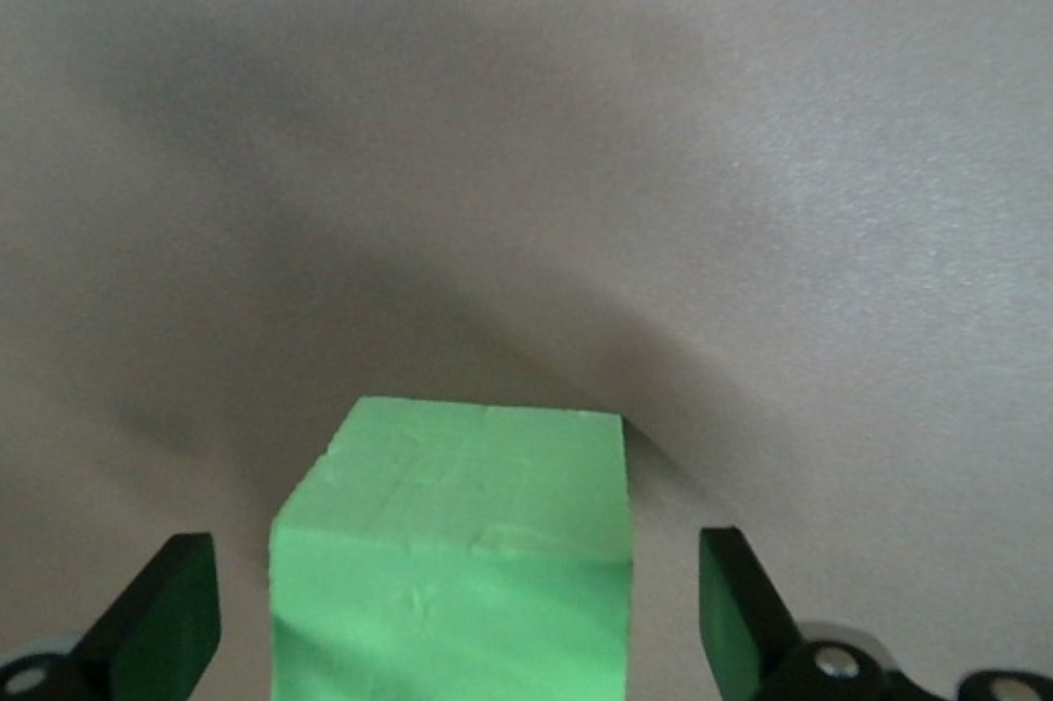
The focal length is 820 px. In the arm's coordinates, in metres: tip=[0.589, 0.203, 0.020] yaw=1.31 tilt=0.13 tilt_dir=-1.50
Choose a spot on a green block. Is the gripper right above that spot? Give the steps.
Green block: pixel (456, 577)
Spot straight below the gripper: (459, 538)
Offset right in the picture ≈ 0.006 m
Offset up in the picture ≈ 0.013 m, ignoring height (the point only appears below the landing spot because of the viewpoint)
Picture right, in the arm's axes = (cos(yaw), sin(yaw)) = (cos(1.31), sin(1.31)) = (0.258, 0.966)
Picture up, in the arm's axes = (-sin(yaw), cos(yaw)) = (-0.966, 0.258)
Move = offset right × picture right + offset up × picture up = 0.006 × (0.258, 0.966) + 0.013 × (-0.966, 0.258) = (-0.011, 0.009) m
Goal = tip + move = (0.589, 0.203) + (-0.011, 0.009) = (0.578, 0.212) m
Length of the move = √((-0.011)² + 0.009²) = 0.014 m
Lined up (within 0.02 m)? 0.014 < 0.02, so yes
